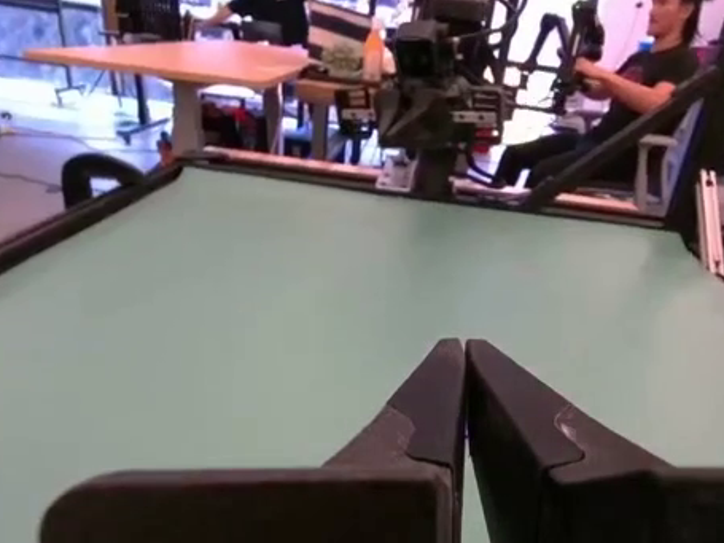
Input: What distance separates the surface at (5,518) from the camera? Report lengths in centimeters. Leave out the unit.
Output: 25.2
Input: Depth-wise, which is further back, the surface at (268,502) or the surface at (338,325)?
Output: surface at (338,325)
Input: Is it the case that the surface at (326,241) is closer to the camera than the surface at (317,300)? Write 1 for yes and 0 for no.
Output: 0
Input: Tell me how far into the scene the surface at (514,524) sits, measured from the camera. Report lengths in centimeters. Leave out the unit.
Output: 6.9
